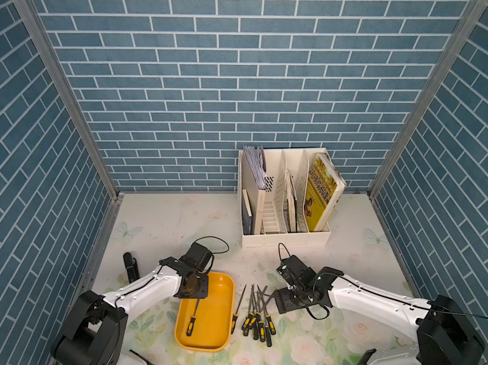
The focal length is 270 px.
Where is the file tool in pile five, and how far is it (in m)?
(267, 333), 0.837 m
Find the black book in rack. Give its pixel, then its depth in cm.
(248, 221), 93.3 cm
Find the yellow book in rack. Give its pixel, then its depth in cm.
(326, 187), 94.1 cm
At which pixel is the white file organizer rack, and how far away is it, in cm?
(287, 200), 93.4 cm
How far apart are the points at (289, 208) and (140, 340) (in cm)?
64.6
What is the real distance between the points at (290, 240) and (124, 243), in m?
0.640
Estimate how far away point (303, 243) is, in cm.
103.8
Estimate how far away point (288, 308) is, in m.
0.762
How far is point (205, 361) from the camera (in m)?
0.795
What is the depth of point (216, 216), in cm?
114.9
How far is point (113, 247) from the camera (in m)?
1.051
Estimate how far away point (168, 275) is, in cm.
60.1
